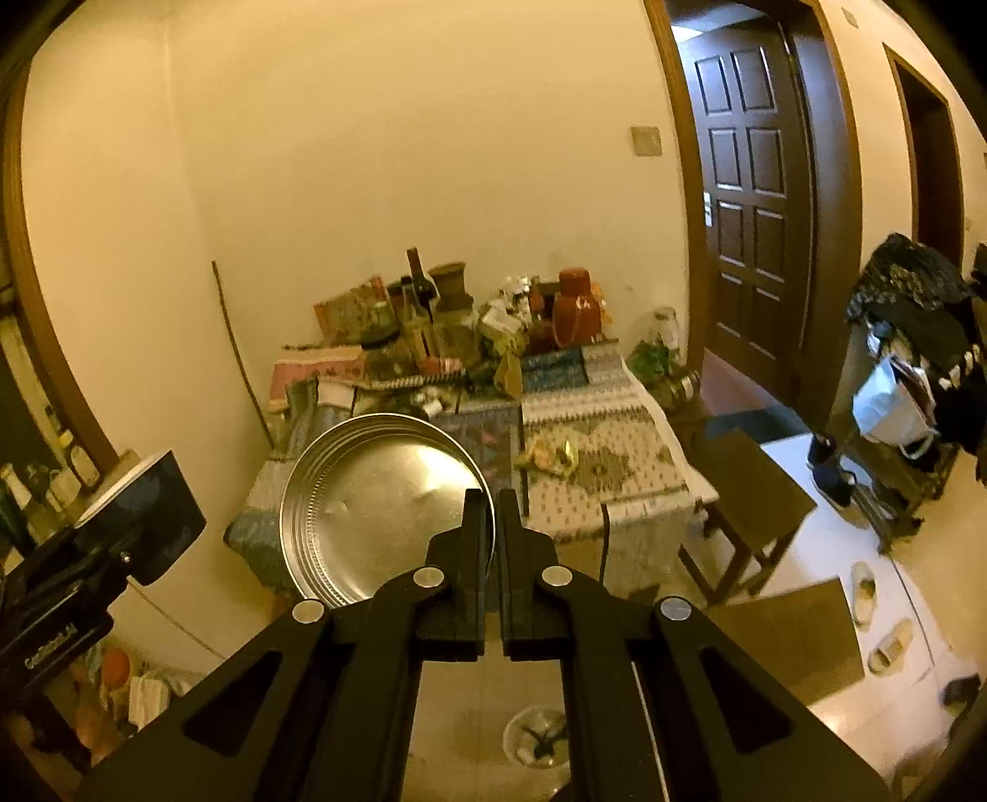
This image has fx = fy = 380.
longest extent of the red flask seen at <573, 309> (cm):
16.1
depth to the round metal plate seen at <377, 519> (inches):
5.1
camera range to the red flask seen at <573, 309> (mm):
730
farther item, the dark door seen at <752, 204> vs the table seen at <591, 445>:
dark door
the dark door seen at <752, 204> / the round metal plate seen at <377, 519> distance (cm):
207.9
